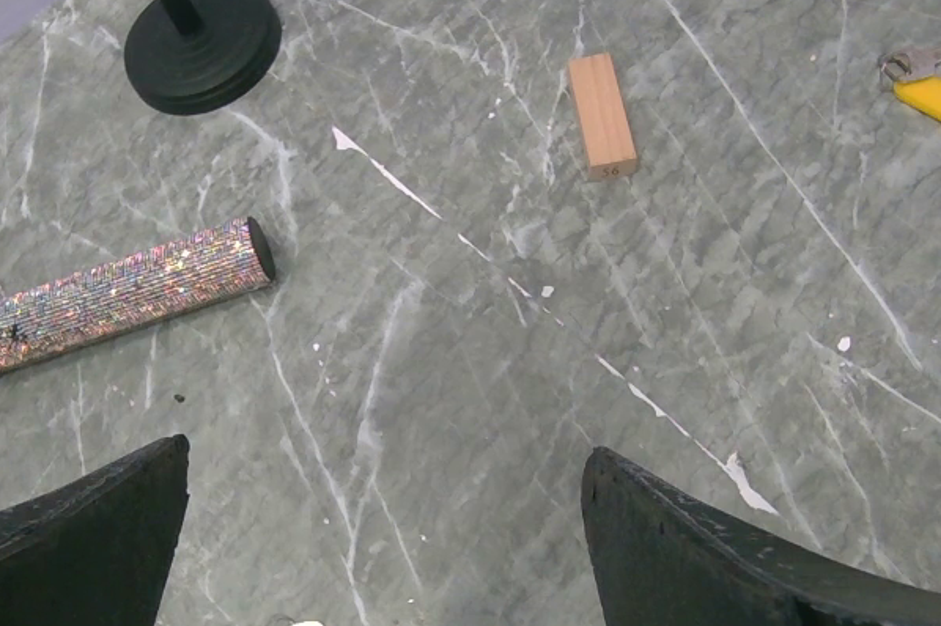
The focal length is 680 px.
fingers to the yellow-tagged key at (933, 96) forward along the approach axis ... 0.26 metres
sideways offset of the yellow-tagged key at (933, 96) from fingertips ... Right 0.28 metres
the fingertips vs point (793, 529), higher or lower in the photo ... Higher
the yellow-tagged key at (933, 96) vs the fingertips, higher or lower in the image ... Higher
